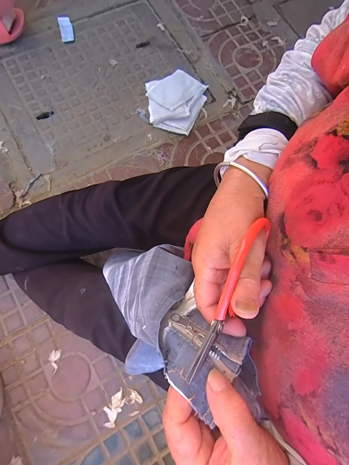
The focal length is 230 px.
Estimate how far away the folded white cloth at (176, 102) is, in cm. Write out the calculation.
Edge pixels: (178, 69), (178, 134)
Physical span ≈ 20.4 cm
Span in pixels = 134 − 69 = 65 px
Distance = focal length × physical span ÷ span in pixels = 230 × 20.4 ÷ 65 = 72.2 cm
